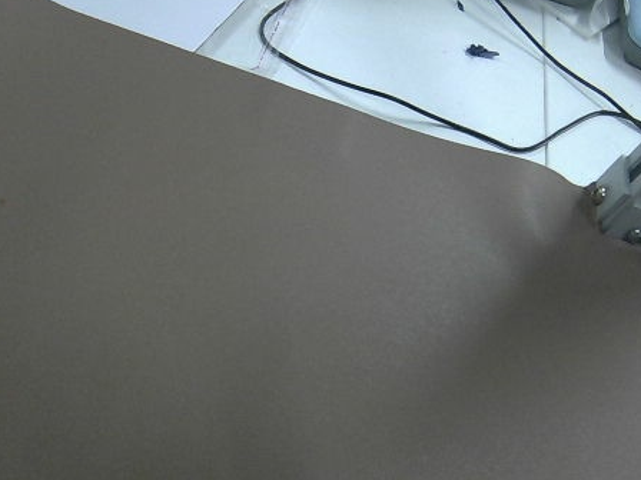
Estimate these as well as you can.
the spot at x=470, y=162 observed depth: 330 mm
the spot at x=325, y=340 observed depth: 249 mm
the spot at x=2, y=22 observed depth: 298 mm
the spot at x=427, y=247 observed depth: 290 mm
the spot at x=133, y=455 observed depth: 204 mm
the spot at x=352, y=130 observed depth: 321 mm
